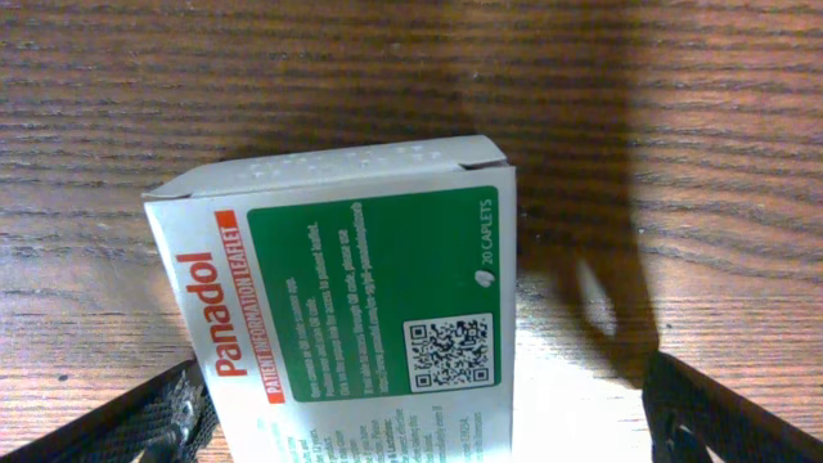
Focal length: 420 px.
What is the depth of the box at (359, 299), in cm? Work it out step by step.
Physical span ≈ 5.0 cm
Edge pixels: (177, 301), (513, 298)
Span in pixels = √((513 - 177)² + (301 - 298)²) = 336 px
Depth = focal length × physical span / span in pixels = 420 × 5.0 / 336 = 6.2 cm
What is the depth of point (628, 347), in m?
0.095
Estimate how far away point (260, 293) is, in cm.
6.2
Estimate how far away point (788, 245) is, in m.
0.086
